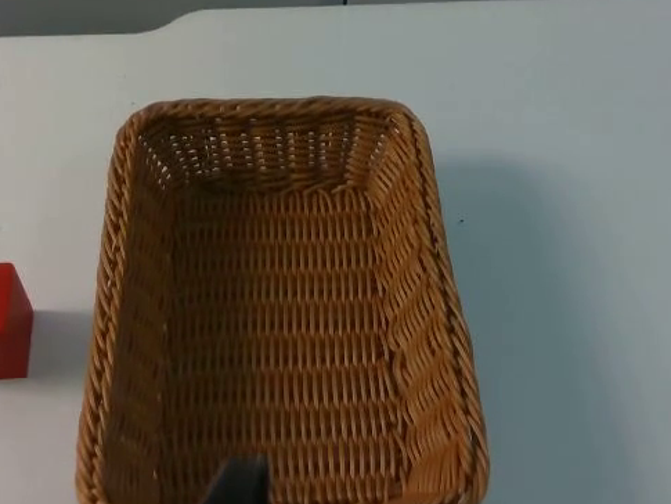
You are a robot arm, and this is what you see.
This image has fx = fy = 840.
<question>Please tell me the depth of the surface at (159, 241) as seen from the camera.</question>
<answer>About 21.2 inches from the camera.</answer>
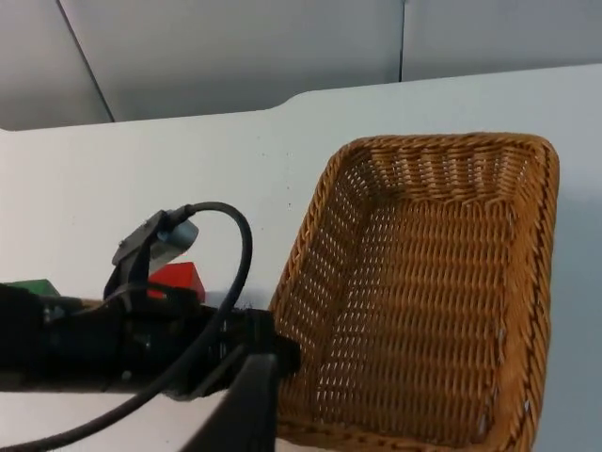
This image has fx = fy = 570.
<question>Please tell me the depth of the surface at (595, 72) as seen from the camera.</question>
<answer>About 27.6 inches from the camera.</answer>
